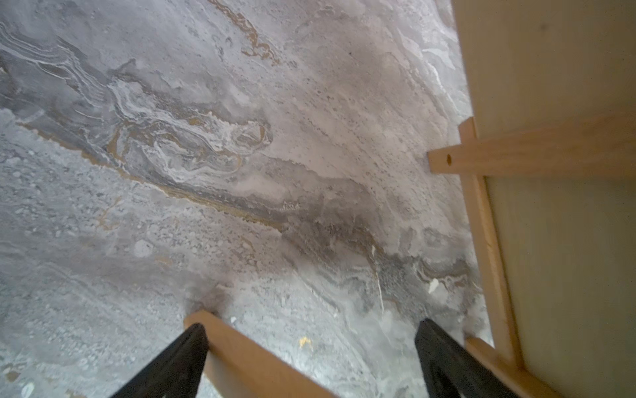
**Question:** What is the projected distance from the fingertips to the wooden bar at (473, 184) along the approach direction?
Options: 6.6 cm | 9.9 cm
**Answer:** 6.6 cm

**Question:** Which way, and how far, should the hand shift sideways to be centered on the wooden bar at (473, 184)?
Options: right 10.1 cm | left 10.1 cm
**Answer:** right 10.1 cm

